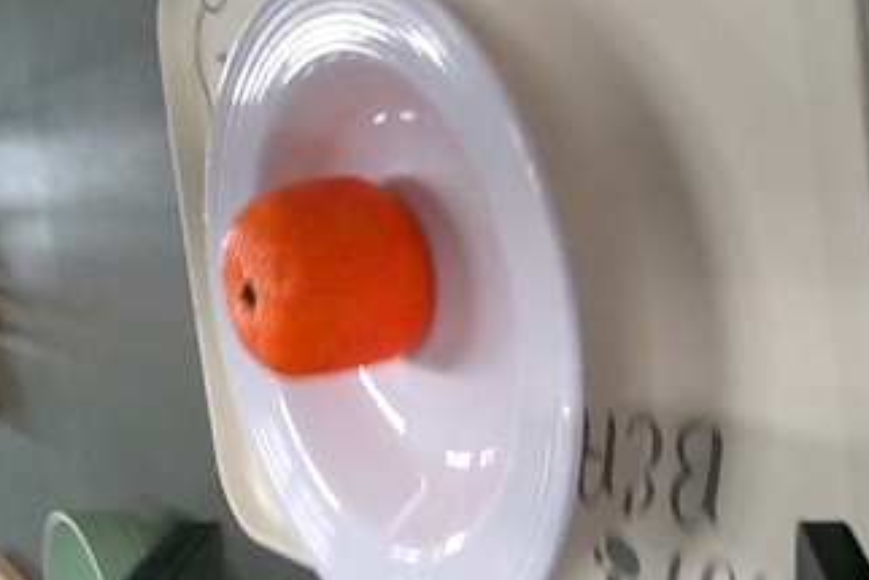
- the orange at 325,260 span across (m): 0.067
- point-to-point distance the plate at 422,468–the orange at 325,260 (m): 0.092
